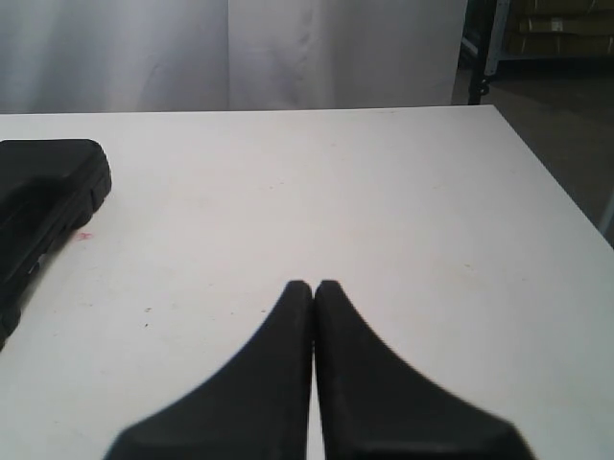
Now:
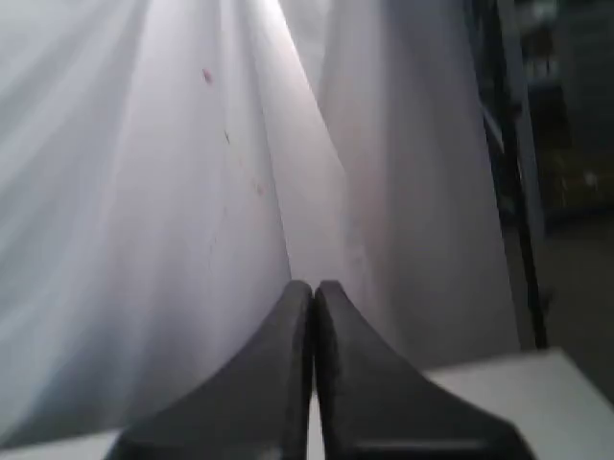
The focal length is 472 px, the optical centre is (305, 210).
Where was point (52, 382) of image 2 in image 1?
out of view
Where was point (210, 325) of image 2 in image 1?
[127, 34]
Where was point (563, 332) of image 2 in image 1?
hidden
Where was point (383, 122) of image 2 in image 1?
out of view
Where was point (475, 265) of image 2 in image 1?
[430, 37]
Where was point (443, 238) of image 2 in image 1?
out of view
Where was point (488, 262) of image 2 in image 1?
[445, 37]
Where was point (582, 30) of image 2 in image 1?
out of view
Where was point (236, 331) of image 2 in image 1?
[156, 49]
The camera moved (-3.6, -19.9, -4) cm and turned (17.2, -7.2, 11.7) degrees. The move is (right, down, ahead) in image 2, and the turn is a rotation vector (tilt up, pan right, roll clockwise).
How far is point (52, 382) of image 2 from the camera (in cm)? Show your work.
Match in image 1: out of view, so can't triangulate
Depth ~ 87.9 cm
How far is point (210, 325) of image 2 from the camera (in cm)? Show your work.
Match in image 1: (127, 34)
Lens distortion: small
Corrected for the turn = (127, 34) rotated by (-17.2, 7.2, -11.7) degrees = (184, 216)
Disparity in y = 216 - 325 = -109 px
Pixels from centre = 216 - 210 = 6 px
Depth = (focal length * move down - pixels from centre * move ahead) / disparity = (472 * (-19.9) - 6 * (-4)) / (-109) = (-9392.8 - (-24)) / (-109) = -9368.8 / (-109) = 86.0 cm
